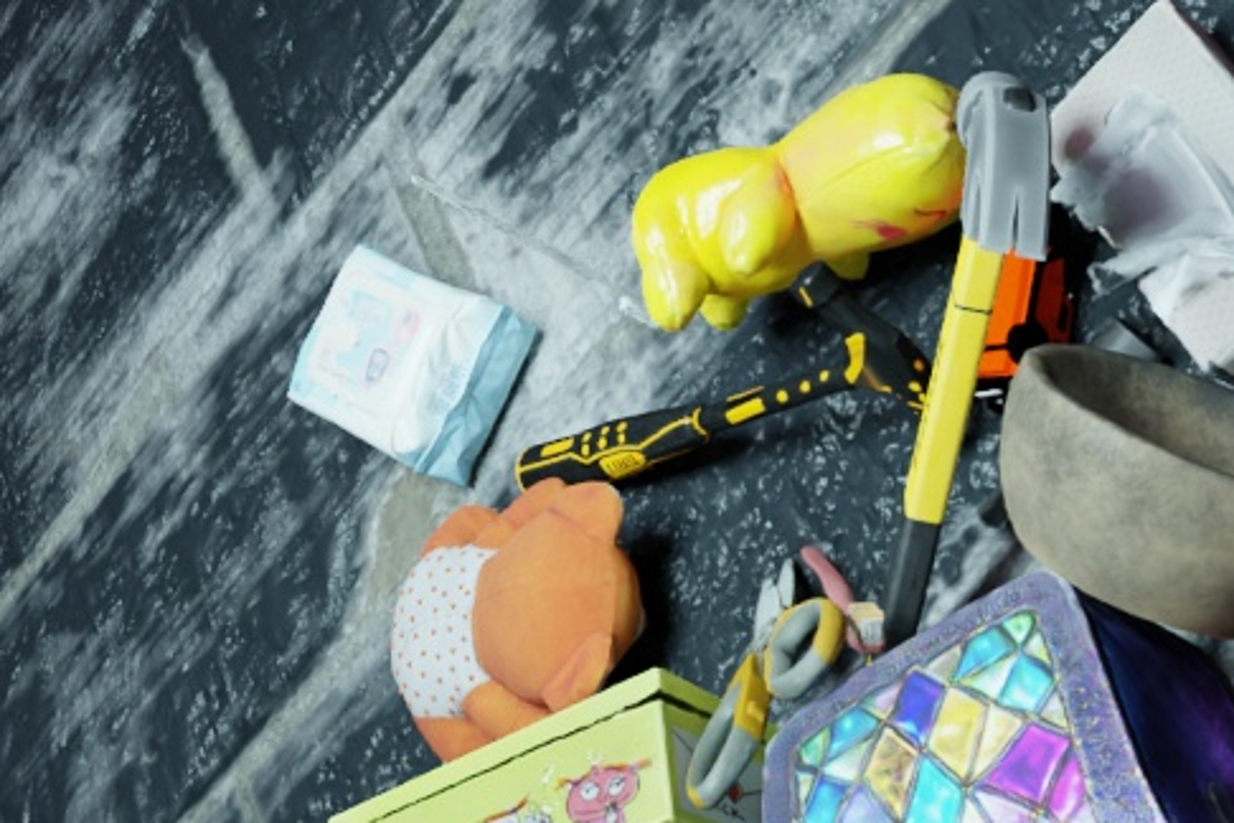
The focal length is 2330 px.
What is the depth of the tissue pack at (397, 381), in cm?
143.4
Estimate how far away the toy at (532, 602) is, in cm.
127.2
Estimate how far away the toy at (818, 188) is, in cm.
115.9
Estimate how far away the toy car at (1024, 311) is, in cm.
111.3
